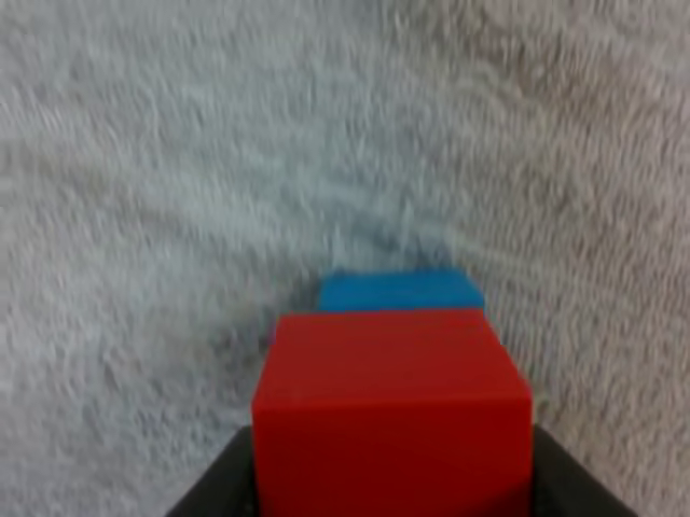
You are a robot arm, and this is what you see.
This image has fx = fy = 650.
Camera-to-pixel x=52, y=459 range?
0.196 m.
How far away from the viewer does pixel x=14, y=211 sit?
0.180 m.
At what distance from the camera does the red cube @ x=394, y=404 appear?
0.090 m.
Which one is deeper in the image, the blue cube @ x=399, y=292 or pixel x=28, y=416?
Pixel x=28, y=416.
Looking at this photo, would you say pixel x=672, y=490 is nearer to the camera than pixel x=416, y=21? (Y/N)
N.
